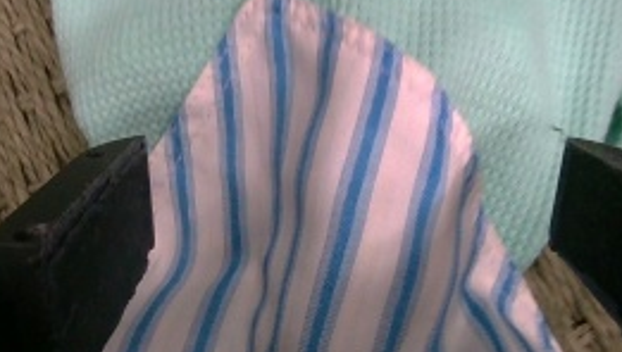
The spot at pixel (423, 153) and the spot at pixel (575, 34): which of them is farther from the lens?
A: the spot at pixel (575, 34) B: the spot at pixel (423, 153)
A
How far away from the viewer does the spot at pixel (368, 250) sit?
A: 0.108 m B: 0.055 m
A
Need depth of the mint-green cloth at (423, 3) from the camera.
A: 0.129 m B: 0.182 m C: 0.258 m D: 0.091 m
A
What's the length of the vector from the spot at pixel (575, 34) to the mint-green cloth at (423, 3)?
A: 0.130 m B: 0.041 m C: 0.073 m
B
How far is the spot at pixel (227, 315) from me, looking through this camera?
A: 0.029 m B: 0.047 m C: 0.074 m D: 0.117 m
D
